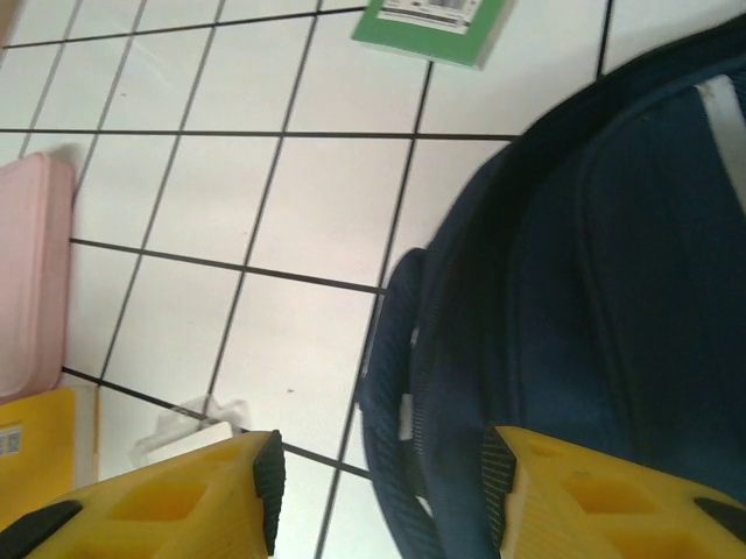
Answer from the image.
Give the lateral move that would center the gripper on the yellow-orange book near 48,430. No need to be exact.
Left: 23 cm

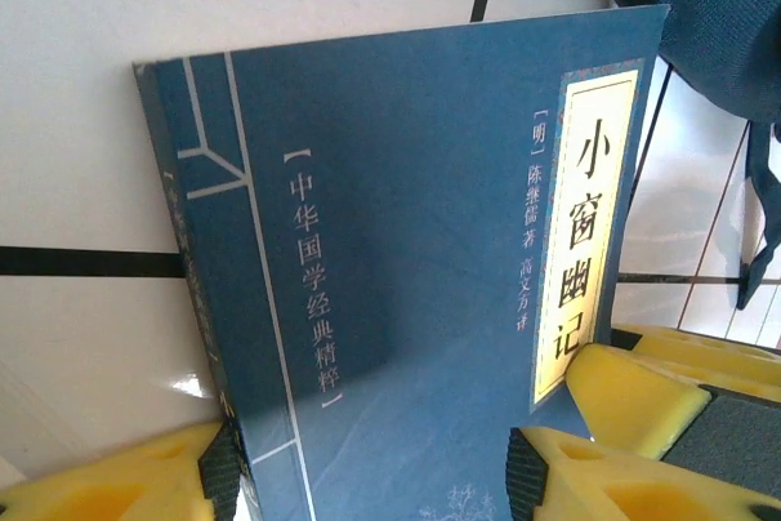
Give the lateral move that would center the gripper on the backpack near 722,30. No need to be exact.
Right: 9 cm

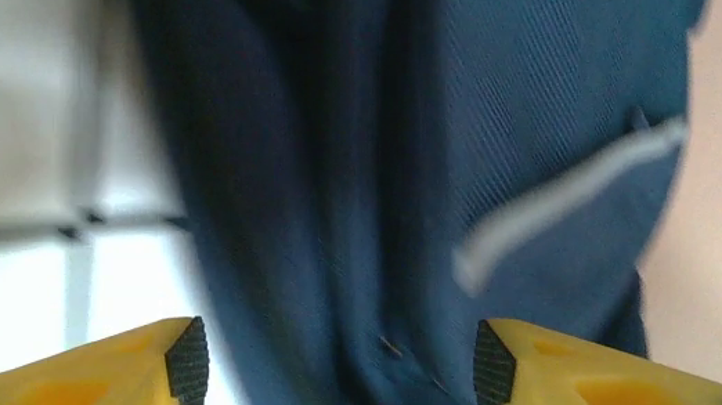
Give the lateral move that would center the gripper on the backpack near 415,18. No need to be exact.
Right: 2 cm

